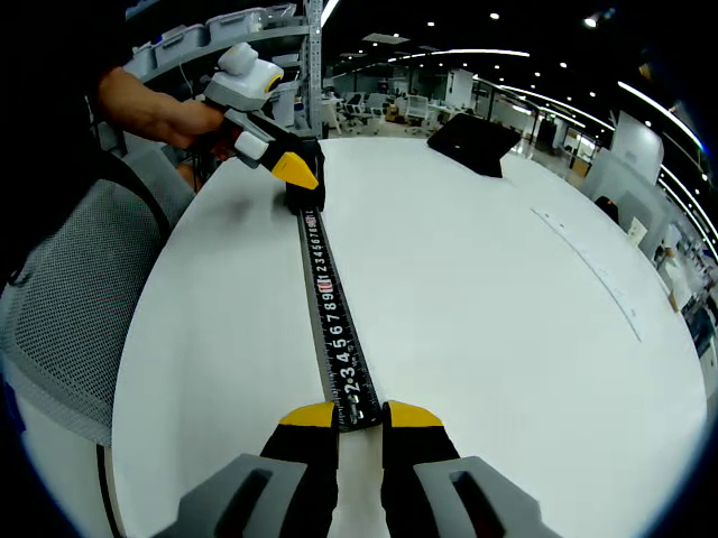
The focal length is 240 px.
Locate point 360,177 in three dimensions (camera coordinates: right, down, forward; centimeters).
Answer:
(-0.2, -16.2, 33.0)

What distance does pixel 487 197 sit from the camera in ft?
1.028

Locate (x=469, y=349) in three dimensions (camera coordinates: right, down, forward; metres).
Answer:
(0.076, 0.045, 0.153)

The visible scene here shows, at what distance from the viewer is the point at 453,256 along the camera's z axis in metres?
0.217

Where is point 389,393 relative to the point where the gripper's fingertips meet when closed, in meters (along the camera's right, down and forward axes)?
(0.013, 0.004, 0.007)

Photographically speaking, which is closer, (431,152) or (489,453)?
(489,453)

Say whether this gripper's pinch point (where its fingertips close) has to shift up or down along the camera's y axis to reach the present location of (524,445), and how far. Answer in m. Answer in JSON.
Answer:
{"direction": "down", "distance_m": 0.043}

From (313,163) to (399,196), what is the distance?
12.1 centimetres

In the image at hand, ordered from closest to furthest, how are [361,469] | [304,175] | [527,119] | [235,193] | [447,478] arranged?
[447,478]
[361,469]
[304,175]
[235,193]
[527,119]

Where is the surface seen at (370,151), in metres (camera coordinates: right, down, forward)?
(0.019, -0.277, 0.437)

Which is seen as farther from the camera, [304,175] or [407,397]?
[304,175]

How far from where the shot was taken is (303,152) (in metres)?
0.222

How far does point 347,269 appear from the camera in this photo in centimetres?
20.0

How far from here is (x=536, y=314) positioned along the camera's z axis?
172mm

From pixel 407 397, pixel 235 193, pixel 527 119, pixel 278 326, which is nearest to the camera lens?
pixel 407 397

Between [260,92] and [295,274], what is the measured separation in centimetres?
20.7

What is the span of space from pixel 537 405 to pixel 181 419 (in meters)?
0.248

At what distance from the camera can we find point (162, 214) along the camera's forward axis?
220mm

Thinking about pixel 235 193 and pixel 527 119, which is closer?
pixel 235 193

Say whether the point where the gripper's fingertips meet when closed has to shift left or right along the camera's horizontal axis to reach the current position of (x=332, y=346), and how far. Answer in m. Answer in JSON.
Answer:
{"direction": "left", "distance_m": 0.021}

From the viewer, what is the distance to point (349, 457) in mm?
105

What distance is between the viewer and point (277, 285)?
0.187 metres

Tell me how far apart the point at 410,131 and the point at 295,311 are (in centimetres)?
440.8

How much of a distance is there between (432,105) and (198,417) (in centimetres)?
505.7

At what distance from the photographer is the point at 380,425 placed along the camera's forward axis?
0.115 m

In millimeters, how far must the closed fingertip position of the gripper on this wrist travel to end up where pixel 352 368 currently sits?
18

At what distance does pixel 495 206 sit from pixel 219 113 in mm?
368
